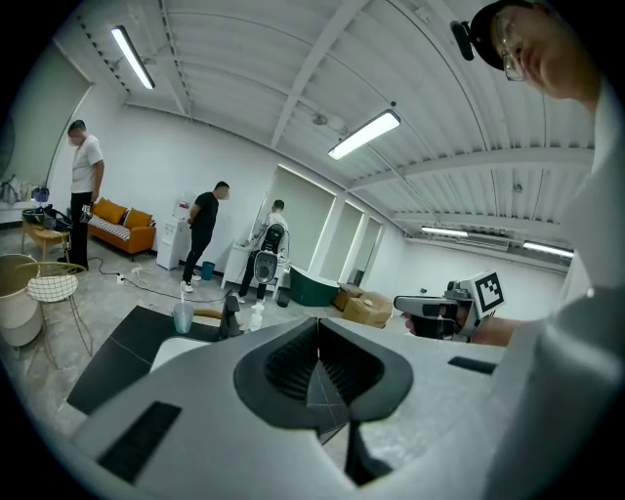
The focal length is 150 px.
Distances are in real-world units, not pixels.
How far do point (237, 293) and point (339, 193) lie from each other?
3.006 metres

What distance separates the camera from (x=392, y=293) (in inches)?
188.57

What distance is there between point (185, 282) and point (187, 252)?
0.879 meters

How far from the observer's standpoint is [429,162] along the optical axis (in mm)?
1568

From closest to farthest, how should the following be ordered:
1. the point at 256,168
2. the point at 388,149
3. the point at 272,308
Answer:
the point at 388,149 → the point at 272,308 → the point at 256,168

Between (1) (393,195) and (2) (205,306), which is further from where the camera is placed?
(1) (393,195)

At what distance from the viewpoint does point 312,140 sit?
2.170m

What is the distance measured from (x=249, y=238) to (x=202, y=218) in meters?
1.013

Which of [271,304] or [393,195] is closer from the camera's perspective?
[271,304]

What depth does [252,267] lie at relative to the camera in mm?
2049

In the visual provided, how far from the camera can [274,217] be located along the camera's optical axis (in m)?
2.023

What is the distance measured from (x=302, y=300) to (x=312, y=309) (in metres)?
0.283

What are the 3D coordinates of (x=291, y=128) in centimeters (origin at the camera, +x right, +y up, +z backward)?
(-37.2, 193.1, -200.3)

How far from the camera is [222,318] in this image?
48.1 cm

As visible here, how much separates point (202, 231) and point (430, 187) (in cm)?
375.7

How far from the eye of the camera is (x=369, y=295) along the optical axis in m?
3.056

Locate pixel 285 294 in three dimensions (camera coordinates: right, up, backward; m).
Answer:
(-0.557, -0.916, -2.759)

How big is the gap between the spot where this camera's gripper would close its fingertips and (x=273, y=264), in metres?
2.011

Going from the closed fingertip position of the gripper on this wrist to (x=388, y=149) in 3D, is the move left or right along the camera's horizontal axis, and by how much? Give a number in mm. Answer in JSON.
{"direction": "right", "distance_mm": 1046}

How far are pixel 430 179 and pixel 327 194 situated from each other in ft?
6.989

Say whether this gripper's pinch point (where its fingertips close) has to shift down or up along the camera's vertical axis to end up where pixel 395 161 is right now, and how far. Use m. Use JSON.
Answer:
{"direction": "up", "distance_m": 1.383}

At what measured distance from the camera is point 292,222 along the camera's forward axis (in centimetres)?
311.4

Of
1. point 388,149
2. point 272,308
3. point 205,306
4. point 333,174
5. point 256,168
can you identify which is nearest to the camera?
point 205,306

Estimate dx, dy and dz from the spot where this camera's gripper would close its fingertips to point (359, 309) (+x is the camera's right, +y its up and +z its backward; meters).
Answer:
(0.824, -1.082, -2.419)

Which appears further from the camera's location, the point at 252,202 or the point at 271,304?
the point at 252,202

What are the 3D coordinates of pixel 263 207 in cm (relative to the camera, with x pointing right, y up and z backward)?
(-101.4, 78.9, -278.6)

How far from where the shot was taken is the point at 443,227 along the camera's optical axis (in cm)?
301.9
